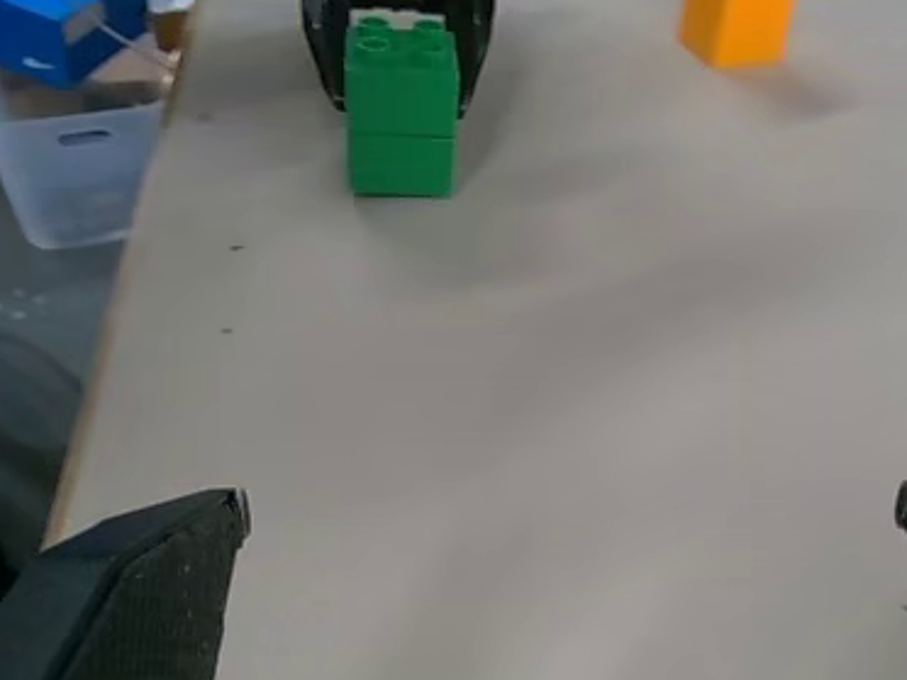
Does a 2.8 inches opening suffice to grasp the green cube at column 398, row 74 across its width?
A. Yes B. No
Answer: A. Yes
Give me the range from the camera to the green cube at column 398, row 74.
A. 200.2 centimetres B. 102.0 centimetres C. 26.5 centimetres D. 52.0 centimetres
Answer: C. 26.5 centimetres
